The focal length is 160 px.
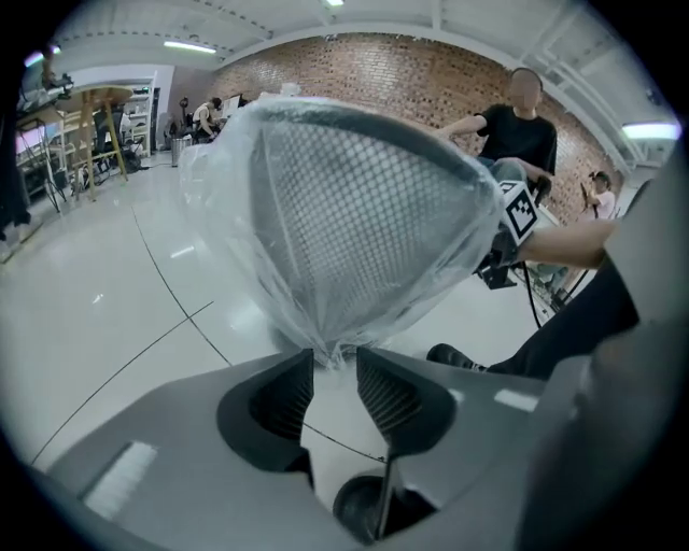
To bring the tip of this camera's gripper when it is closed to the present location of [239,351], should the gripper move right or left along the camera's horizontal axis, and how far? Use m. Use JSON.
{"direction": "left", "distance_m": 0.156}

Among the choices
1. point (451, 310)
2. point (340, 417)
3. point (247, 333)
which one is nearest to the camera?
point (340, 417)

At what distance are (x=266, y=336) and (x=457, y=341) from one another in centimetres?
42.5

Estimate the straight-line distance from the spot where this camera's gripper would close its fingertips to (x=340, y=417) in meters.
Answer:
0.174

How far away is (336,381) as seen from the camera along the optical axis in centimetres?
22.8

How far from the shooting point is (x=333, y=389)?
21.8cm

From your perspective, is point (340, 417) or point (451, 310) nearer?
point (340, 417)

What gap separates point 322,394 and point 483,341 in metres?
0.458

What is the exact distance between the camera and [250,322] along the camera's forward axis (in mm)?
249

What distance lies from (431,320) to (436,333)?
36mm

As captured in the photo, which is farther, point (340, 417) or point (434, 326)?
point (434, 326)

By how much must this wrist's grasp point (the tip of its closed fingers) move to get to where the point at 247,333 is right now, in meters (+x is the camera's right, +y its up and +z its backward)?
(-0.157, -0.042, -0.123)

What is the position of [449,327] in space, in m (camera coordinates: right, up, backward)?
(0.283, -0.139, -0.363)

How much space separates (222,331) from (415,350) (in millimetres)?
350

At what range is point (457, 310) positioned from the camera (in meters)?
0.421

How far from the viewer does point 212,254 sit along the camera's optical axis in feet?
1.130

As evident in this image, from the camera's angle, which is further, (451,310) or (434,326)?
(451,310)

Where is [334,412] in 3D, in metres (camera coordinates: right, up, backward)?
(-0.008, -0.202, -0.194)

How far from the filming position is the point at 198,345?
0.612 feet

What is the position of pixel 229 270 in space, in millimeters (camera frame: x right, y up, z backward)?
(-243, 8, -321)

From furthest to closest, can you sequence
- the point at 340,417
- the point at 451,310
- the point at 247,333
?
the point at 451,310
the point at 247,333
the point at 340,417

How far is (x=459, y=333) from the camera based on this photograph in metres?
0.357

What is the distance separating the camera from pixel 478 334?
1.230ft

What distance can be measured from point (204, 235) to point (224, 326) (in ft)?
1.097

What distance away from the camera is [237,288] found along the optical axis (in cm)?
29.3

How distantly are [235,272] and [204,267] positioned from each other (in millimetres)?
80
